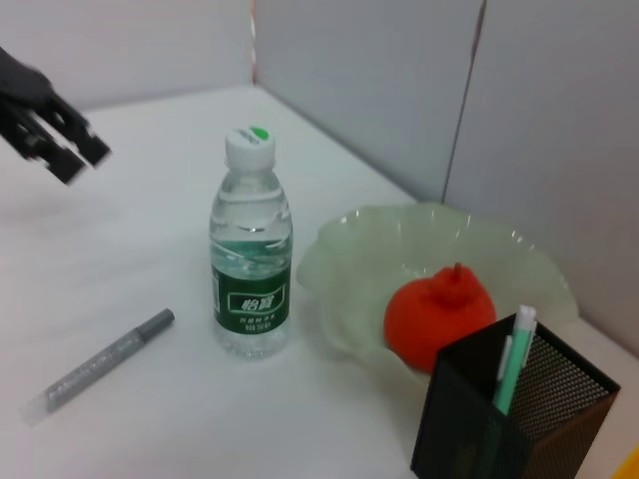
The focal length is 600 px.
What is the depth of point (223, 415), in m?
0.427
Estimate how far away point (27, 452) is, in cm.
39.3
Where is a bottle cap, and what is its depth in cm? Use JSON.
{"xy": [250, 145], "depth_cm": 37.7}
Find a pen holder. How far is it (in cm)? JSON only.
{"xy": [564, 398], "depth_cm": 35.9}
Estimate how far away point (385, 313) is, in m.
0.490
